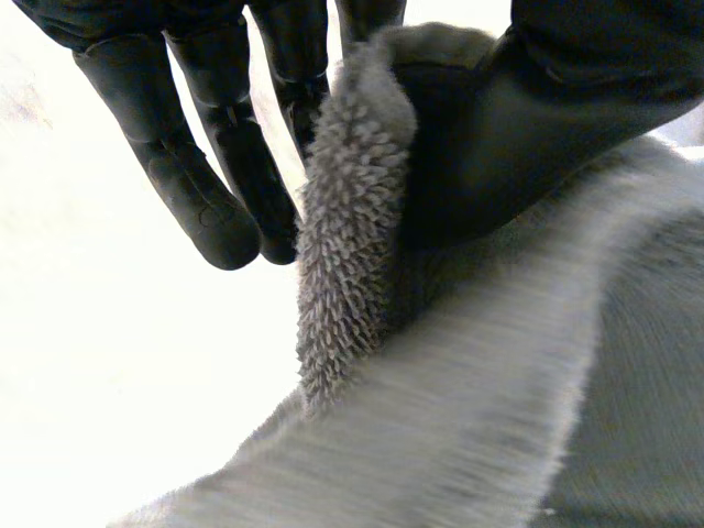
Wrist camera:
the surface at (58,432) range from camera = 57 cm
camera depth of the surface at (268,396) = 49 cm
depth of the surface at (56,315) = 61 cm
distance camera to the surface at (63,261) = 60 cm
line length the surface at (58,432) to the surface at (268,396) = 32 cm
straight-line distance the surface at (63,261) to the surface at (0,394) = 20 cm
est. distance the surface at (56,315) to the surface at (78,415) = 15 cm
